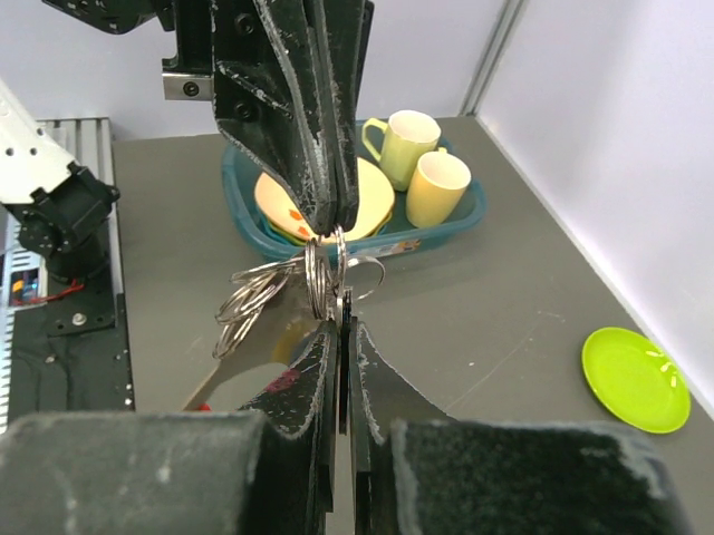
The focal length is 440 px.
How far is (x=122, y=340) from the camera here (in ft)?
1.664

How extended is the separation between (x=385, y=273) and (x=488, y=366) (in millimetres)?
191

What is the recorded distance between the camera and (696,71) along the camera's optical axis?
573 mm

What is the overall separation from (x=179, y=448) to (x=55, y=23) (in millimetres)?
784

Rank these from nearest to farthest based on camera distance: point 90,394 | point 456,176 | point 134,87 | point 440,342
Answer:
point 90,394 → point 440,342 → point 456,176 → point 134,87

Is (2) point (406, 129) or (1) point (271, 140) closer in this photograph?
(1) point (271, 140)

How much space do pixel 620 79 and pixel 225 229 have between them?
642mm

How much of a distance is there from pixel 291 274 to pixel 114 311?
457 mm

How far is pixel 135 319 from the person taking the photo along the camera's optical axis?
52.9 centimetres

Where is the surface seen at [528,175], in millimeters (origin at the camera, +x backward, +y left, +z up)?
(-872, -343, 192)

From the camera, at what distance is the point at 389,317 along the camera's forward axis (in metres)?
0.598

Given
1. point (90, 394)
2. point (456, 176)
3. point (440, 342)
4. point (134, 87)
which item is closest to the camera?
point (90, 394)

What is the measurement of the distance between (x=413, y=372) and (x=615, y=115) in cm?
52.1

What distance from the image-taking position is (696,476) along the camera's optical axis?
53.9cm

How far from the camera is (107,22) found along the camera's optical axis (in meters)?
0.236

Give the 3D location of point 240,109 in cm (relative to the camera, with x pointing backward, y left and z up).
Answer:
(-16.6, 4.4, 6.2)

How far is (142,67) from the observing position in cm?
68.5

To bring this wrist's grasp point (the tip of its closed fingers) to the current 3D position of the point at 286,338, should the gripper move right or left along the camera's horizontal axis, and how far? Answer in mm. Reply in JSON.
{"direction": "left", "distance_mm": 22}

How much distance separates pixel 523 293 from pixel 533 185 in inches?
11.46

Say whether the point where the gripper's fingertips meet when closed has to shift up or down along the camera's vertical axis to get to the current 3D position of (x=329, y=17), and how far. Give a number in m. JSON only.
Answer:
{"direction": "up", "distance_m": 0.096}

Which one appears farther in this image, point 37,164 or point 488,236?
point 488,236

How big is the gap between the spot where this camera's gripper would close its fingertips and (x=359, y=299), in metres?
0.454

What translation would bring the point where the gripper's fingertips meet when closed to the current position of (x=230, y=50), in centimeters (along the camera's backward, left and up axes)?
(-0.6, 4.2, 9.9)

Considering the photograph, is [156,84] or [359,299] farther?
[156,84]

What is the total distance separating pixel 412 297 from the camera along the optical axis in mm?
624

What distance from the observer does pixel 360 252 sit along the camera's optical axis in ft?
1.929

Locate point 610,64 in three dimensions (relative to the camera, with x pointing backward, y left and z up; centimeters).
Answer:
(-67.6, -39.7, 32.4)
